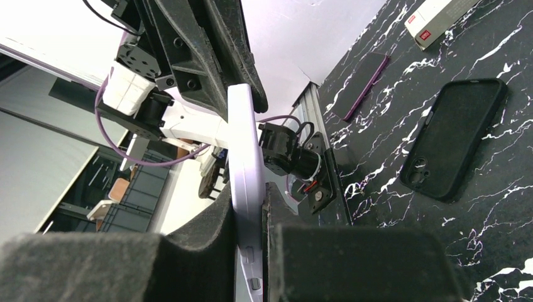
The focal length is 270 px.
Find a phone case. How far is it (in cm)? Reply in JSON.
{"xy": [454, 138], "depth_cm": 32.9}
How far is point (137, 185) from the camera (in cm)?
247.0
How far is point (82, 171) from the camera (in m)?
2.683
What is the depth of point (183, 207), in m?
2.503
